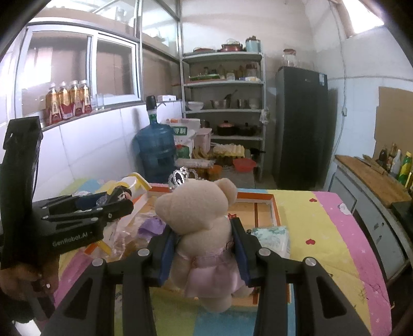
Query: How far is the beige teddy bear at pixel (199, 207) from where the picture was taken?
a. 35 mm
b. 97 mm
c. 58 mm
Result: b.
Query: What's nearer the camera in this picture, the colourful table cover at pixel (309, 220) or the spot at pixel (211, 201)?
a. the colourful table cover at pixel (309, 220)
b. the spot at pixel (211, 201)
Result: b.
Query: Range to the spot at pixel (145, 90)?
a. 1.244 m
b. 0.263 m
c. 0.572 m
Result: a.
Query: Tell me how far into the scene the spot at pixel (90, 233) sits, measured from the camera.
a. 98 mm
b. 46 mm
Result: a.
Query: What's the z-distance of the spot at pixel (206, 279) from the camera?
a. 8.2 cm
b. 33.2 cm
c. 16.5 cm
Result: a.
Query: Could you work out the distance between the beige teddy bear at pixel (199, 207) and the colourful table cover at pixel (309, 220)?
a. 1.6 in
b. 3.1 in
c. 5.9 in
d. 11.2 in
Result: d.
